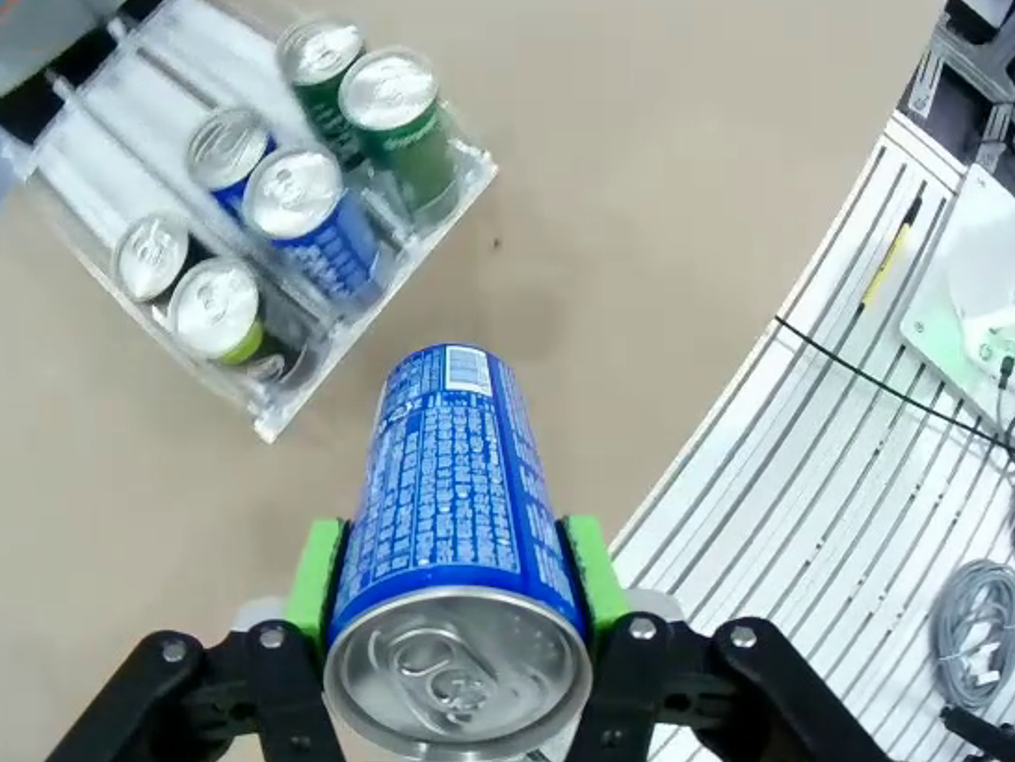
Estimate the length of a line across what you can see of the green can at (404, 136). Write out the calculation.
True span ~ 4.8 cm
Edges: (368, 157), (443, 115)
Span in pixels = sqrt((443 - 368)**2 + (157 - 115)**2) = 86 px
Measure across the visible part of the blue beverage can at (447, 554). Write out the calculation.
True span ~ 4.2 cm
Edges: (344, 554), (564, 554)
Span in pixels = 564 - 344 = 220 px
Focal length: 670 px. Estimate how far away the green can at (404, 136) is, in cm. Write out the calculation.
Depth = focal length * true span / span in pixels = 670 * 4.8 / 86 = 37.4 cm
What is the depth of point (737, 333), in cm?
43.4
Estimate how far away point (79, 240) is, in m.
0.500
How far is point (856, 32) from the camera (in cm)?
48.1
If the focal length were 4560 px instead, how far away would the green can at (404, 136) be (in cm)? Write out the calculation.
Depth = focal length * true span / span in pixels = 4560 * 4.8 / 86 = 254.5 cm
